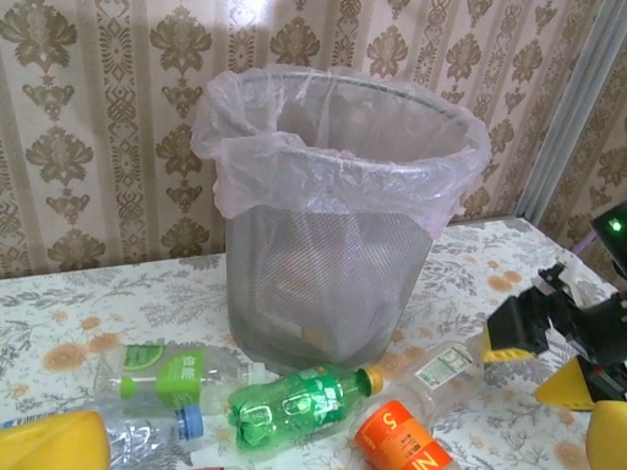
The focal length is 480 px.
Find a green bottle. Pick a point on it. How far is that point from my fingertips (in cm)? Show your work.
Where the fingertips would meet: at (343, 429), depth: about 9.4 cm
Green bottle: at (272, 414), depth: about 44.5 cm
Ahead = object depth - fingertip depth = 44.5 - 9.4 = 35.1 cm
Right of the fingertips: about -6.0 cm
Down from the fingertips: about 11.4 cm
Total distance = sqrt(ahead^2 + right^2 + down^2) = sqrt(35.1^2 + (-6.0)^2 + 11.4^2) = 37.4 cm
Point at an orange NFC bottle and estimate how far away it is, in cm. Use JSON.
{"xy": [397, 444], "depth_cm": 42.9}
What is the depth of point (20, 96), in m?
0.50
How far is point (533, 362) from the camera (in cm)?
62.6
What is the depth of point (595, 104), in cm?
86.7
